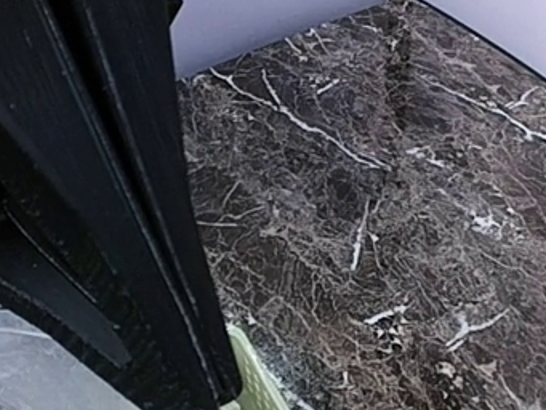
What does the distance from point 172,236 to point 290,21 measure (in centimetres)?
77.5

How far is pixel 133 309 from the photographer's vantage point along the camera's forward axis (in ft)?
0.257

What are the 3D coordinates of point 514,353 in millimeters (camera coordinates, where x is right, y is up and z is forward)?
(203, -120, 417)

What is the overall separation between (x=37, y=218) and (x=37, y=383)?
0.240ft

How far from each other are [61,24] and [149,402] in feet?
0.220

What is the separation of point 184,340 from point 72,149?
3.3cm

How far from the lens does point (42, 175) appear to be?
0.233 feet

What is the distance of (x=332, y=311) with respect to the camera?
1.507 ft

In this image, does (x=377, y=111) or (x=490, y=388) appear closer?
(x=490, y=388)

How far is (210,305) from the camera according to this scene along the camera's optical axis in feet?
0.284

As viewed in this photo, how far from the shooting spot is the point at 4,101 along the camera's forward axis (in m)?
0.068

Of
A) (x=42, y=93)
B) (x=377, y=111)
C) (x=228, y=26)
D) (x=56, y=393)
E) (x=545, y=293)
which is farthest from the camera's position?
(x=228, y=26)

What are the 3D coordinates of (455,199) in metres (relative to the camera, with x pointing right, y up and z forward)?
(0.183, 0.006, 0.531)

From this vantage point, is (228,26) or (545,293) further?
(228,26)

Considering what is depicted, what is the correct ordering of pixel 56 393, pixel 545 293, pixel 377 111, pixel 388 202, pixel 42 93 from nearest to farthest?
pixel 42 93 < pixel 56 393 < pixel 545 293 < pixel 388 202 < pixel 377 111

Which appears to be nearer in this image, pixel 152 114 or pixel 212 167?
pixel 152 114

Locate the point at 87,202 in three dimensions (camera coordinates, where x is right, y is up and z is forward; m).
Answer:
(-0.026, 0.000, 0.075)

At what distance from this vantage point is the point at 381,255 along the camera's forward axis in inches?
19.47

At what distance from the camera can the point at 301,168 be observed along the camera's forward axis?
57.4cm

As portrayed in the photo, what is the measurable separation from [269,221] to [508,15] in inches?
18.30

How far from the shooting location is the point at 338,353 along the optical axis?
43.3 cm

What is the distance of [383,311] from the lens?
0.456m

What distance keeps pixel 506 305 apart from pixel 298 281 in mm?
187
